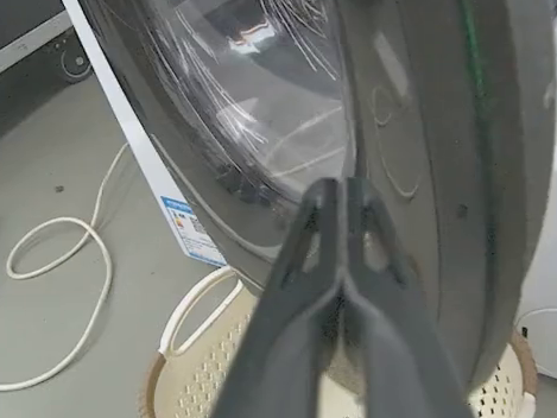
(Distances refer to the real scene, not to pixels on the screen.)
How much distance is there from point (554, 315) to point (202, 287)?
317 millimetres

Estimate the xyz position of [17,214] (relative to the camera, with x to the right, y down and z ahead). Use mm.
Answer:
(-455, 7, 1053)

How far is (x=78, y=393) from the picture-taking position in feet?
2.397

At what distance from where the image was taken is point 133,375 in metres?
0.729

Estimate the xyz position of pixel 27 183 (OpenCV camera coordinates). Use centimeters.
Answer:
(-46.9, -5.0, 112.5)

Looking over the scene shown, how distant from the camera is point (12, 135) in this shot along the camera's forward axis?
1.288 metres

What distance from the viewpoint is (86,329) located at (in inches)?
31.75

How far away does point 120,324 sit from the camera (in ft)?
2.619

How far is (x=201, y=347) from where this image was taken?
57.6 centimetres

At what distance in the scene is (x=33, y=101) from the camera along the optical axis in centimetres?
139.7

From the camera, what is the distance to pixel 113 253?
90.7cm

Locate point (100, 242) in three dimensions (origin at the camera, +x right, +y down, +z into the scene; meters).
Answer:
(-0.271, 0.049, 0.918)

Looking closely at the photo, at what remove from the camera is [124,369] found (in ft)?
2.424
